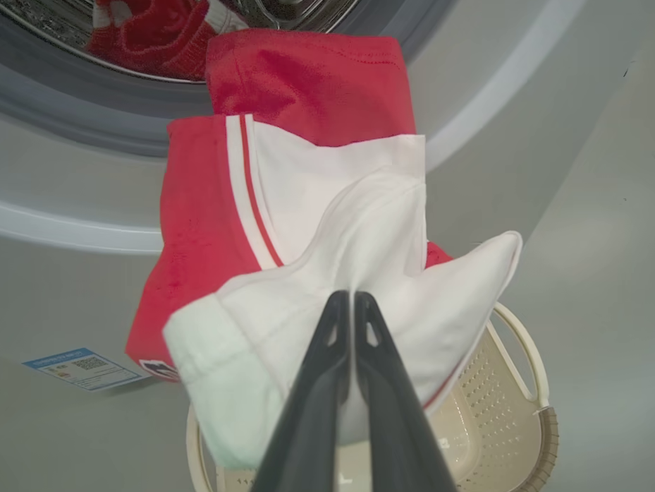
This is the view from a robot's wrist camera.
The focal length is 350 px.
Operator: Which is closer to the camera if you compare the point at x=378, y=14 and the point at x=307, y=130?
Robot: point at x=307, y=130
Operator: i need the depth for the point at x=247, y=137
(in inches) Digits only.
Robot: 6.2
Operator: Give me the direct distance from the point at x=123, y=211 to the point at x=307, y=130. (in inches) Digits only.
Robot: 5.9
Operator: distance camera the point at x=128, y=140
(in inches) Digits only.
Robot: 8.2
Operator: How far away from the viewer does the point at x=354, y=150 sit, in inches? Digits only.
Robot: 6.8
